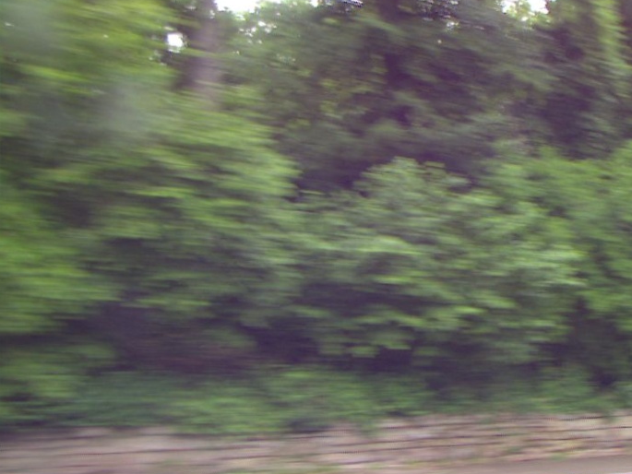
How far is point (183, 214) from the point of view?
11278 mm

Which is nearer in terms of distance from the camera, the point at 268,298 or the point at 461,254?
the point at 461,254

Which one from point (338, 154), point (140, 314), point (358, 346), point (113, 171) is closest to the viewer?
point (113, 171)

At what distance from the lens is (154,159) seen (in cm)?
1134

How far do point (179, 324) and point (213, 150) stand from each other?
3639 millimetres

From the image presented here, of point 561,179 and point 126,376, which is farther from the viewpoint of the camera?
point 561,179

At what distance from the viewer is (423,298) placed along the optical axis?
1365cm

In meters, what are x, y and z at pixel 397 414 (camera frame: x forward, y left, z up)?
(14.03, -1.27, -2.66)

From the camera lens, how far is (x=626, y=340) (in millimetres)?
16874

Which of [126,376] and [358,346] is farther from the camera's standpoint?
[358,346]

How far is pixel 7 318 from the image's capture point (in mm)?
10419

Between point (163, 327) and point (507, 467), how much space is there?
630 cm

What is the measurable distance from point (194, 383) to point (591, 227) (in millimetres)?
7558

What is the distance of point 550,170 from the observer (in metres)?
16.5

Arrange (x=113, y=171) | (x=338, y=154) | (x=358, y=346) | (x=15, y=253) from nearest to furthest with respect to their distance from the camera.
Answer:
(x=15, y=253) → (x=113, y=171) → (x=358, y=346) → (x=338, y=154)

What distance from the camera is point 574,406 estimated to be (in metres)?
16.1

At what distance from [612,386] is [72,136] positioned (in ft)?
35.2

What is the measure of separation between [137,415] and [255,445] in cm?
180

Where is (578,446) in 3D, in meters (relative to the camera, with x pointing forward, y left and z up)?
(15.90, -4.66, -3.57)

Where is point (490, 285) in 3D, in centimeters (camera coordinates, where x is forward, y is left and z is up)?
(1433, -274, -75)

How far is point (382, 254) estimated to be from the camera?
13.2m

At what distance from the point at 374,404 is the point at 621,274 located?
5.39m

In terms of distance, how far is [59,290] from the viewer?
10.9 meters
